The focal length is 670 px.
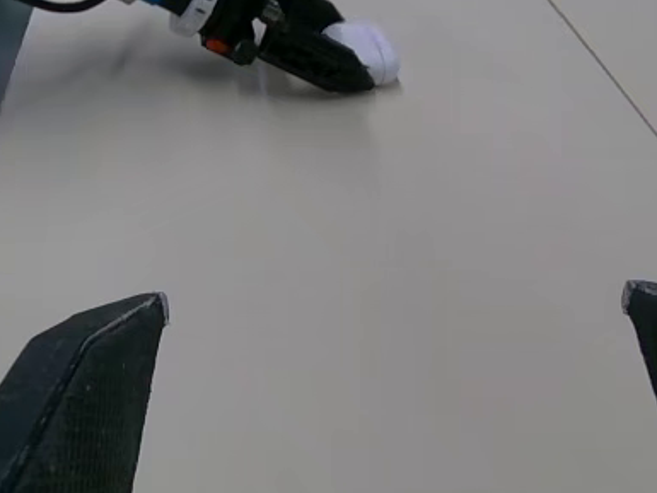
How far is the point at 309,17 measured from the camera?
1.276 feet

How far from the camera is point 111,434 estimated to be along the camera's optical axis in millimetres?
81

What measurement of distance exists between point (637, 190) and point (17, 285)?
328 mm

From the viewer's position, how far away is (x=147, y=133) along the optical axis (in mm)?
352

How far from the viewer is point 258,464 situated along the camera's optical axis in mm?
231

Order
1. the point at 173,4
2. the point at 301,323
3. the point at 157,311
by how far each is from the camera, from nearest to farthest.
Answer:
1. the point at 157,311
2. the point at 301,323
3. the point at 173,4

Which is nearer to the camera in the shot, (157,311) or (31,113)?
(157,311)

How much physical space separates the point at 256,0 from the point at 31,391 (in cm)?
32.9

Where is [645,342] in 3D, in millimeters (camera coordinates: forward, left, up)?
(97, -47, -14)

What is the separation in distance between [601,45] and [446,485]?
1.304 ft

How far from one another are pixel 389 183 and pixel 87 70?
18.5 centimetres

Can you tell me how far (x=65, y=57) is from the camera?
0.39m

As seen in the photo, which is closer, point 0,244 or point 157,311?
point 157,311

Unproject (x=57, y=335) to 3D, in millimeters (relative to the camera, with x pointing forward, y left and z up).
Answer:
(80, 32, -11)

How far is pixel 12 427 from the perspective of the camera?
0.212 ft

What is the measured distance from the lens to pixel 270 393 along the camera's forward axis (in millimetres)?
251

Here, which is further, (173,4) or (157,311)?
(173,4)

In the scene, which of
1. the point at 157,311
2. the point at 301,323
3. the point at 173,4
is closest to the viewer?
the point at 157,311

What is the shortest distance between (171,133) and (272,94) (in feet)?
0.23

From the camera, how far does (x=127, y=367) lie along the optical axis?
0.288 ft

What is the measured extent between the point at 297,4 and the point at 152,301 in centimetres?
31.7

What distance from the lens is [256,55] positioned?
377 millimetres

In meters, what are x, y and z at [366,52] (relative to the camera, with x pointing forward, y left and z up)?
(0.399, -0.023, 0.117)
